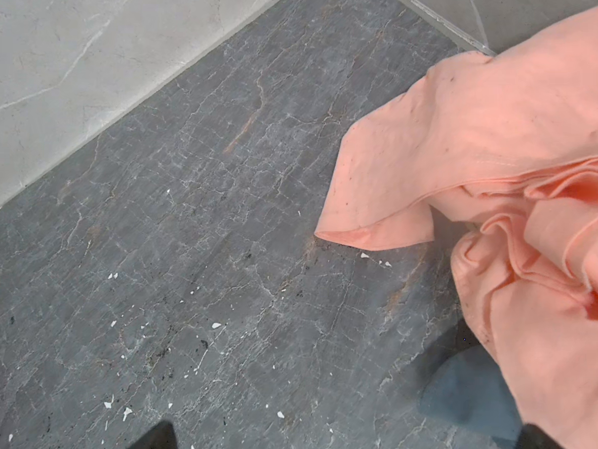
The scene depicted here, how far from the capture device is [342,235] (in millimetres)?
333

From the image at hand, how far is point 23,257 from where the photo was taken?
47.9cm

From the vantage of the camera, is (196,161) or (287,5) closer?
(196,161)

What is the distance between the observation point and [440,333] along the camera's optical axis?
273mm

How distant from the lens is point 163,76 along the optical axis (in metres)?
0.538

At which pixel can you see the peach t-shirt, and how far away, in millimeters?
[540,160], 196 millimeters

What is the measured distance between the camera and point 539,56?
0.769 ft

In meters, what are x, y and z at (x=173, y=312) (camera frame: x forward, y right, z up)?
(0.373, -0.127, -0.087)

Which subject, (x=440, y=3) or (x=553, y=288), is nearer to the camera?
(x=553, y=288)

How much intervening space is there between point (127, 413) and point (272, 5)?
1.701 ft

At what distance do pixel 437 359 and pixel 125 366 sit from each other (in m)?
0.305

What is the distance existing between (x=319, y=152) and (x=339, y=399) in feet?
0.793

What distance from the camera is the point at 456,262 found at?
0.742 ft

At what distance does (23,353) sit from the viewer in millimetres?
418

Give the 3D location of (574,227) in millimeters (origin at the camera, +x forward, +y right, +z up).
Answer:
(137, 124, -1)

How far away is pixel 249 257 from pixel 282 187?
0.268 ft

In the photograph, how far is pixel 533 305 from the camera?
0.162 meters

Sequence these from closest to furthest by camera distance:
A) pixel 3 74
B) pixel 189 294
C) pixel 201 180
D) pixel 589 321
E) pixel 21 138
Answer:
1. pixel 589 321
2. pixel 189 294
3. pixel 201 180
4. pixel 3 74
5. pixel 21 138
